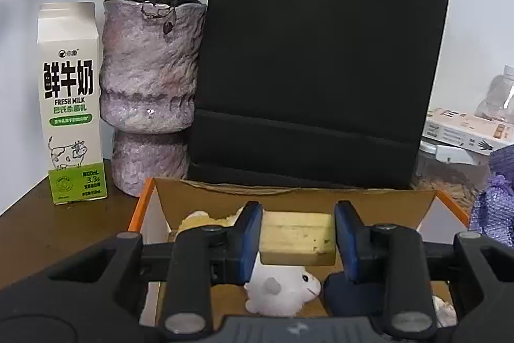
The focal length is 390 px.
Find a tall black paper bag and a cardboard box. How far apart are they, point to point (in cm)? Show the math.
Tall black paper bag: at (320, 51), depth ≈ 39.5 cm
Cardboard box: at (446, 126), depth ≈ 42.2 cm
Offset in the image plane ≈ 16.7 cm
Depth offset = 42.2 - 39.5 = 2.7 cm
Distance = √(offset in the image plane² + depth offset²) = √(16.7² + 2.7²) = 16.9 cm
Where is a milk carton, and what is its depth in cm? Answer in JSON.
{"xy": [67, 28], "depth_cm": 35.7}
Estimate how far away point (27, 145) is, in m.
0.56
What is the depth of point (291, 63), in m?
0.40
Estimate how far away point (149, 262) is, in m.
0.09
